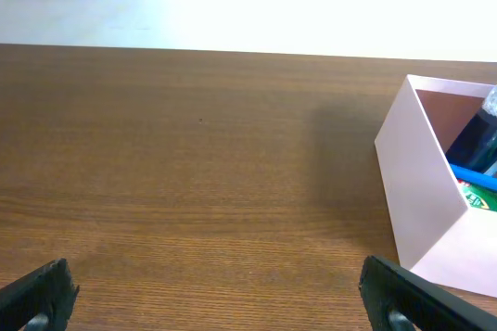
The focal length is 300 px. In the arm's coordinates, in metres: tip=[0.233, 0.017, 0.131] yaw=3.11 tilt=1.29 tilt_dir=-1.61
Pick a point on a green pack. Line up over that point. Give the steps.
Green pack: pixel (484, 199)
Where the gripper would land: below the image
Error right in the image ~ 0.248 m
Error up in the image ~ 0.138 m
Image right, in the arm's axes = (cos(yaw), sin(yaw)) = (cos(3.11), sin(3.11)) = (-1.000, 0.032)
Image up, in the arm's axes = (-sin(yaw), cos(yaw)) = (-0.032, -1.000)
Move = error right * image right + error up * image up = 0.248 * (-1.000, 0.032) + 0.138 * (-0.032, -1.000) = (-0.252, -0.130) m
New position = tip + move = (0.233, 0.017) + (-0.252, -0.130) = (-0.019, -0.113) m
Length of the move = sqrt((-0.252)**2 + (-0.130)**2) = 0.284 m
Lined up already (within 0.02 m)? 0.284 >= 0.02, so no
